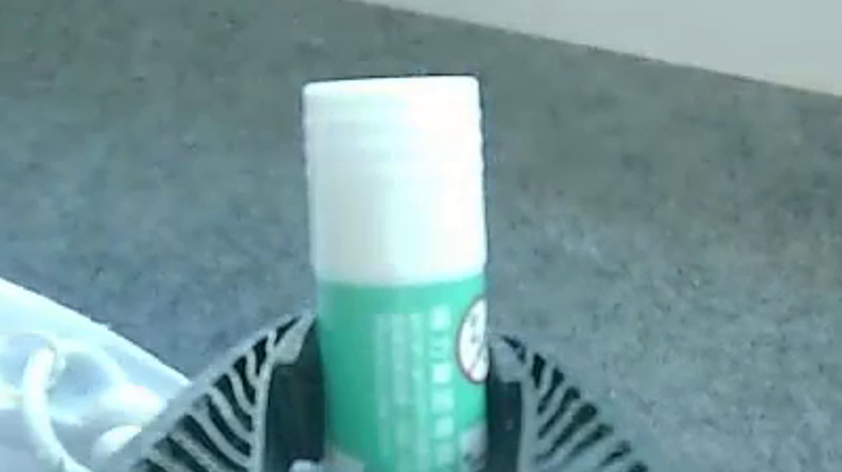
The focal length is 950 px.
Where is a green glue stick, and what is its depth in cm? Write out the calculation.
Location: (393, 142)
Edge pixels: (325, 378), (485, 370)
Span in pixels = √((485 − 325)² + (378 − 370)²) = 160 px
True span ≈ 2.0 cm
Depth = focal length × true span ÷ span in pixels = 950 × 2.0 ÷ 160 = 11.9 cm
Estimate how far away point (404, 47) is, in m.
0.47
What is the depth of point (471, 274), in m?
0.12
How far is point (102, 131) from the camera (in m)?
0.43
